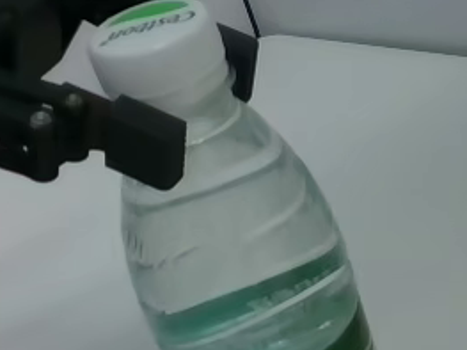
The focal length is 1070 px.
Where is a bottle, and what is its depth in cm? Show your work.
Location: (242, 279)
Edges: (147, 317), (343, 252)
Apparent size = sqrt((343 - 147)^2 + (317 - 252)^2) = 206 px
True size ≈ 5.9 cm
Depth = focal length * true size / apparent size = 1070 * 5.9 / 206 = 30.6 cm
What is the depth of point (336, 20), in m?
0.86
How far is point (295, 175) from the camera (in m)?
0.31
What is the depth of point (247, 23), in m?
0.96
